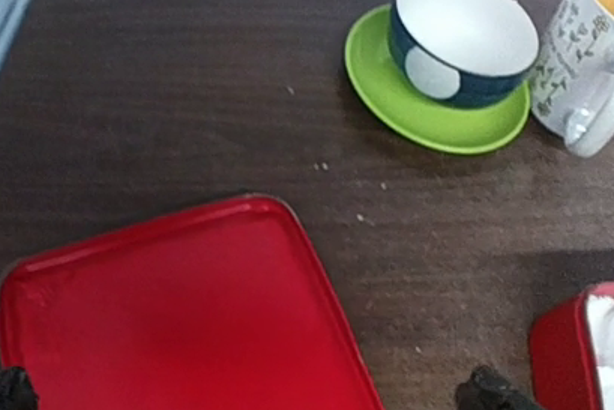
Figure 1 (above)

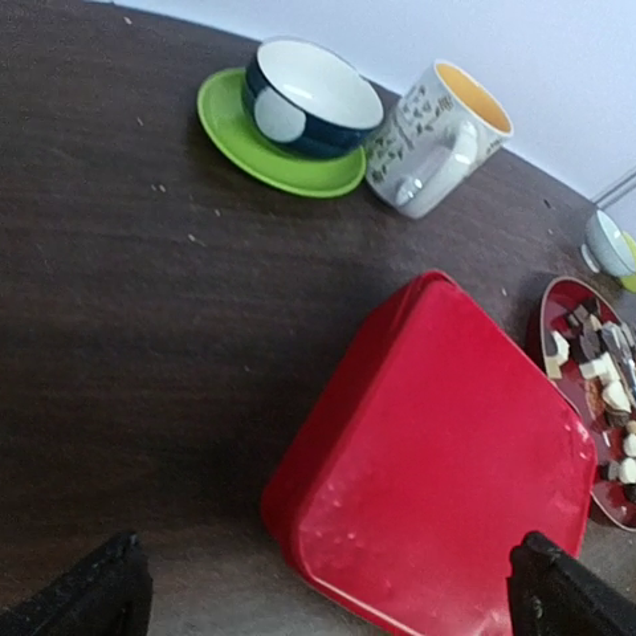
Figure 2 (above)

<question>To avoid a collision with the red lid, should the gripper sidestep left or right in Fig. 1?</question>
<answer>right</answer>
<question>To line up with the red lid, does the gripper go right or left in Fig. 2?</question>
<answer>right</answer>
